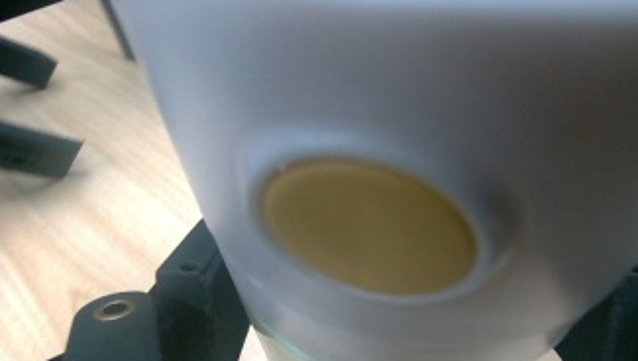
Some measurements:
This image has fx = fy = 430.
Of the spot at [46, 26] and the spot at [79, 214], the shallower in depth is the spot at [79, 214].
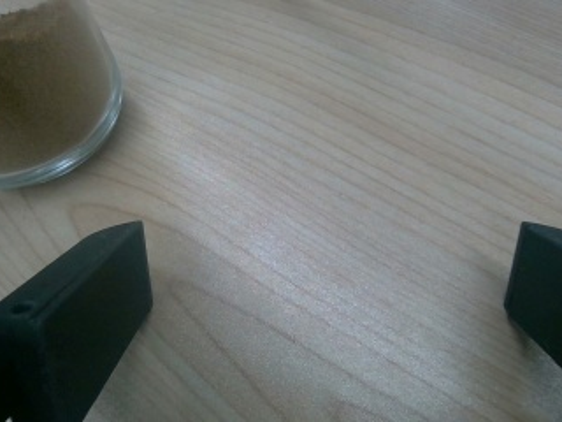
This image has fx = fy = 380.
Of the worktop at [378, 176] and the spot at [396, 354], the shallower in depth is the spot at [396, 354].
